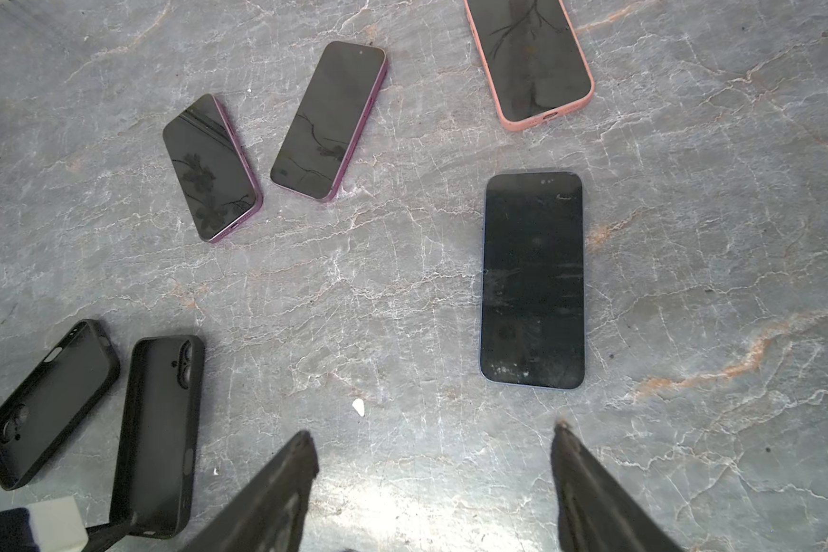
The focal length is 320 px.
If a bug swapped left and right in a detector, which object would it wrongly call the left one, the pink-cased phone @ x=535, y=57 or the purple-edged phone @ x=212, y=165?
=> the pink-cased phone
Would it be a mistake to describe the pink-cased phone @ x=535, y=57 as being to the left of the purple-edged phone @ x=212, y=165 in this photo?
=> yes
